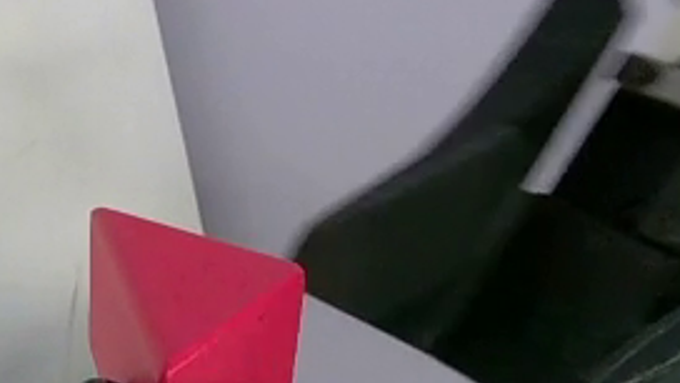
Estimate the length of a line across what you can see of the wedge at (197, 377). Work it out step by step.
Real size: about 3.0 cm
Edges: (100, 375), (294, 380)
Size in pixels = sqrt((294 - 100)^2 + (380 - 375)^2) = 194 px
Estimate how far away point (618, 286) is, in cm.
23.3
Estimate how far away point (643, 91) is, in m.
0.247
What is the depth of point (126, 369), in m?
0.142
